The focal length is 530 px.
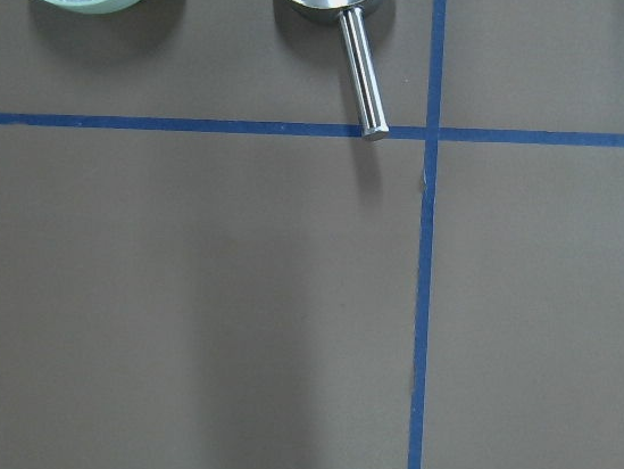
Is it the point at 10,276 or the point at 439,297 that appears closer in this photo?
the point at 439,297

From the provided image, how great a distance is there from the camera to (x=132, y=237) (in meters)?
0.430

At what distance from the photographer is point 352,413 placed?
41.1cm

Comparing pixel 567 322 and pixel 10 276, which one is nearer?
pixel 567 322

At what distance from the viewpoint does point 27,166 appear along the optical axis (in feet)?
1.441

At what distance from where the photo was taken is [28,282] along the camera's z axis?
43.6cm

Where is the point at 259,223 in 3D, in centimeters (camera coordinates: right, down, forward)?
(-4.2, -0.9, 42.2)

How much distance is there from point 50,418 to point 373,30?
0.410 m

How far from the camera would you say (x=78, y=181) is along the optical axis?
0.435m

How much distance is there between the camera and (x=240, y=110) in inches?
16.78

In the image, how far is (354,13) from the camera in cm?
37.7

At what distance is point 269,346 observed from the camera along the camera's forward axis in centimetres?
41.8

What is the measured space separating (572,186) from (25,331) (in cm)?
45.4

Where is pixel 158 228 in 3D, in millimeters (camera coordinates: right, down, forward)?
(-125, -5, 429)

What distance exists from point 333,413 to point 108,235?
23.2 centimetres

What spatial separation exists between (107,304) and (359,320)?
0.206 m

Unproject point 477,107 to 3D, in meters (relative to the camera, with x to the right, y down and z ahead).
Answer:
(0.130, -0.099, 0.412)

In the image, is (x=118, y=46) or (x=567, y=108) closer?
(x=567, y=108)

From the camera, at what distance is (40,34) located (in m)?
0.442

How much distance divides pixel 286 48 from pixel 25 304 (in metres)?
0.301

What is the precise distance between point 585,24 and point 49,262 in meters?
0.469
